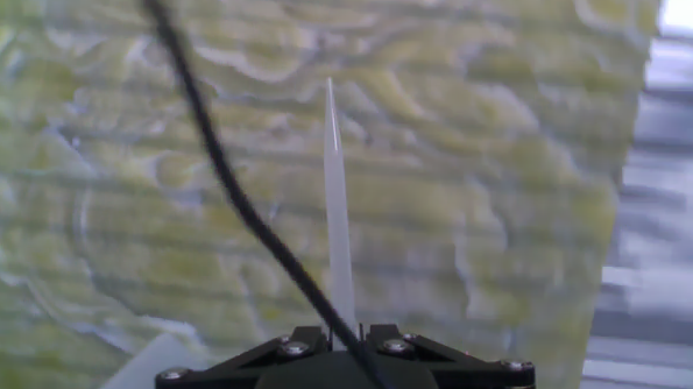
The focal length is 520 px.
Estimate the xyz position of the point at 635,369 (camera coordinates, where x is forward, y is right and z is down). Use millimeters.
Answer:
(412, 226, 137)

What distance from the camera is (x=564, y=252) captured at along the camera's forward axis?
0.399 metres

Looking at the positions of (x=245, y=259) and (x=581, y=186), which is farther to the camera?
(x=245, y=259)

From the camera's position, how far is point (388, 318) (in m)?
0.423

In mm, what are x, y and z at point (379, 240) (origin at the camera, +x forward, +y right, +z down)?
(411, 26, 36)

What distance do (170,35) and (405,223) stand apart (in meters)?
0.228

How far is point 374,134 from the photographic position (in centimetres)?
39.7

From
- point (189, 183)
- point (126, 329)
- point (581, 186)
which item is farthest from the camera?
point (126, 329)

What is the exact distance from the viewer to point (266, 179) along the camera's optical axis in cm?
41.1

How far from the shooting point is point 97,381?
45.8 cm

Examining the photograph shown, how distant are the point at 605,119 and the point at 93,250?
0.410 metres

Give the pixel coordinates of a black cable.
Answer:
(237, 192)

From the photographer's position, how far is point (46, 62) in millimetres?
410

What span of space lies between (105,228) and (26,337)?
12.4 cm

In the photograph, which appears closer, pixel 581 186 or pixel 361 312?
pixel 581 186

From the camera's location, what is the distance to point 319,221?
41.4 centimetres

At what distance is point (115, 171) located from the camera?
0.421 m

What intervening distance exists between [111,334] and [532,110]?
384mm
